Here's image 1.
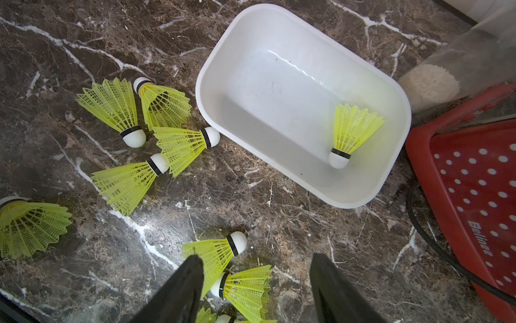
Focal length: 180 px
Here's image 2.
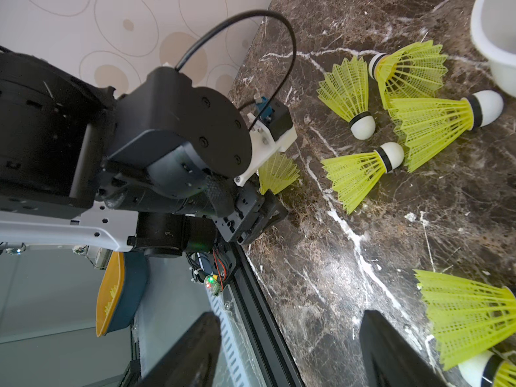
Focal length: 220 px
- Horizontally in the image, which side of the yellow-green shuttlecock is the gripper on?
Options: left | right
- left
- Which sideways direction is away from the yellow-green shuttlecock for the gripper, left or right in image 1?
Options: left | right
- right
